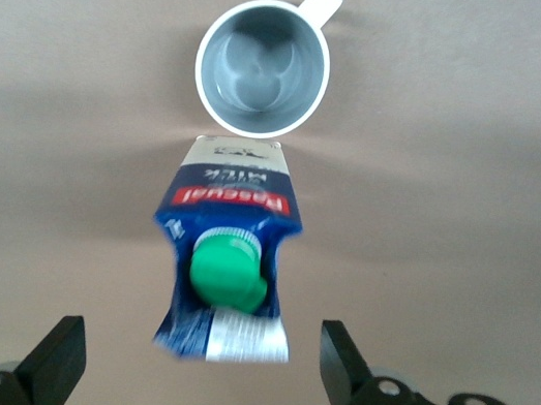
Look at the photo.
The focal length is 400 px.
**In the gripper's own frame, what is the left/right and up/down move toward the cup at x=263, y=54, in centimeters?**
Right: 3.8 cm / up: 15.9 cm.

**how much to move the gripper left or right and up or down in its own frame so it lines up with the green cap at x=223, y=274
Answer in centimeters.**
Right: 0.8 cm / up: 2.3 cm.

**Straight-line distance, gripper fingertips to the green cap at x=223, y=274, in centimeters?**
~3.1 cm.

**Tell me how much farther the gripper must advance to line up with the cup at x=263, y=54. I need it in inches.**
~7.1 in.

